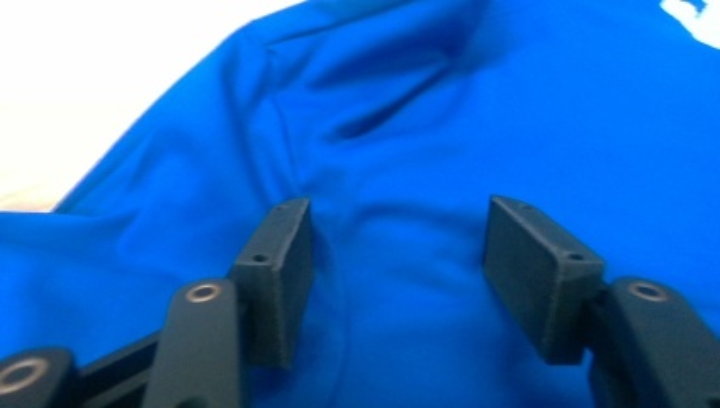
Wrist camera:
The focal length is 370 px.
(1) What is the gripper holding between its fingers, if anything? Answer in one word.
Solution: Nothing
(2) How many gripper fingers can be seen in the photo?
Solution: There are two gripper fingers.
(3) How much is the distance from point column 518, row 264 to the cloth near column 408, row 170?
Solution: roughly 4.9 centimetres
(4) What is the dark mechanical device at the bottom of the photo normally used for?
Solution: Grasping and moving objects
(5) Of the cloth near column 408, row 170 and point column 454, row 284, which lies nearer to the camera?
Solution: point column 454, row 284
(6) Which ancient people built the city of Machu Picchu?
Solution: The Inca
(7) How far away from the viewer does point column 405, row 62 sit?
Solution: roughly 15.2 centimetres
